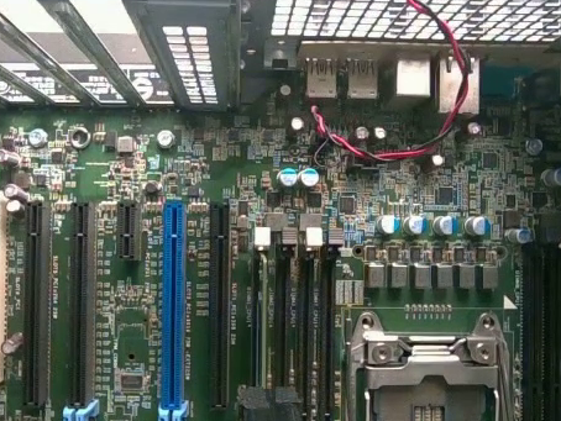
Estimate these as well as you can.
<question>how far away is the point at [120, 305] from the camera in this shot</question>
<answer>21.7 cm</answer>
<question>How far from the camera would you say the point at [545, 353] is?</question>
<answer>23.1 cm</answer>
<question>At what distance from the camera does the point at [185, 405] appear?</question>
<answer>21.3 cm</answer>
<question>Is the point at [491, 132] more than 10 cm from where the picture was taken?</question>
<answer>yes</answer>
